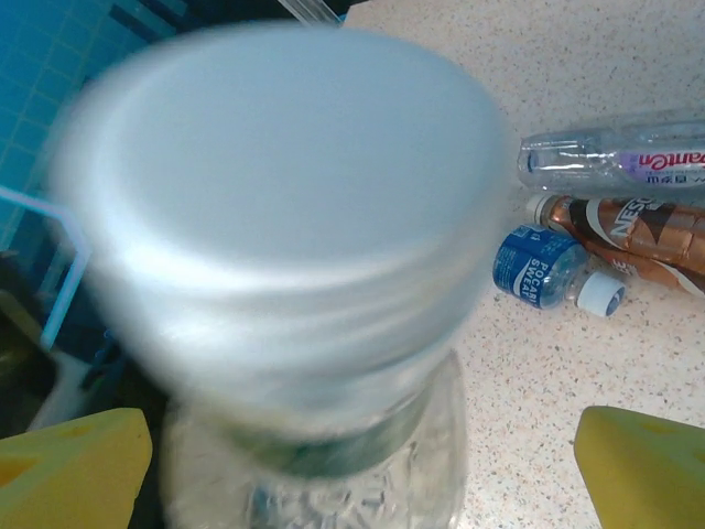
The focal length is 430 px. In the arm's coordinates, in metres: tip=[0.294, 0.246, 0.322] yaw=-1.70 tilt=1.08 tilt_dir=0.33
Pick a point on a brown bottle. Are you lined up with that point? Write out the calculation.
Brown bottle: pixel (652, 239)
Where the gripper would land, going straight down: (633, 462)
Error right in the image ≈ 0.056 m
Error up in the image ≈ 0.134 m
Image right, in the arm's axes = (cos(yaw), sin(yaw)) = (cos(-1.70), sin(-1.70)) = (-0.129, -0.992)
Image up, in the arm's axes = (-sin(yaw), cos(yaw)) = (0.992, -0.129)
Move = error right · image right + error up · image up = 0.056 · (-0.129, -0.992) + 0.134 · (0.992, -0.129) = (0.126, -0.073) m
Goal = tip + move = (0.294, 0.246) + (0.126, -0.073) = (0.420, 0.173) m
Distance to move = √(0.126² + (-0.073)²) = 0.146 m
Lined up (within 0.02 m)? 0.146 ≥ 0.02, so no
